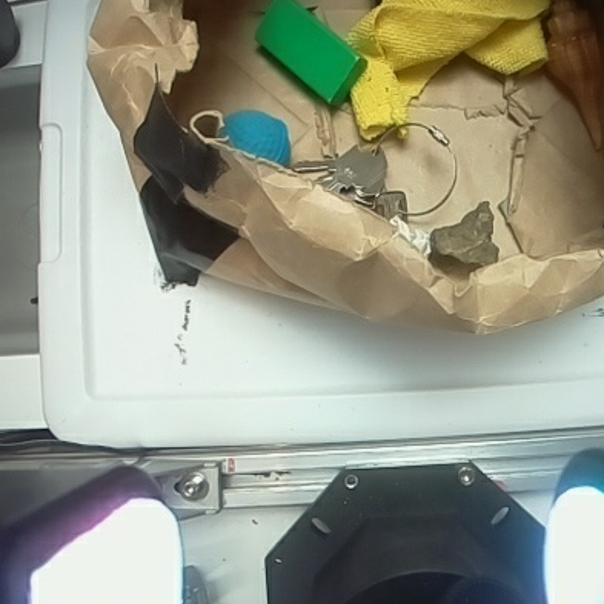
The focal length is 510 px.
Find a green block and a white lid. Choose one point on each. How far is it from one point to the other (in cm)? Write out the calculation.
Green block: at (309, 45), depth ≈ 26.9 cm
White lid: at (388, 366), depth ≈ 28.2 cm
Offset across the image ≈ 17.9 cm
Depth offset = 28.2 - 26.9 = 1.3 cm
Distance = sqrt(offset across the image^2 + depth offset^2) = sqrt(17.9^2 + 1.3^2) = 17.9 cm
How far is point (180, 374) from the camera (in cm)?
28.5
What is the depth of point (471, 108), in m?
0.28
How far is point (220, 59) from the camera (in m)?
0.29
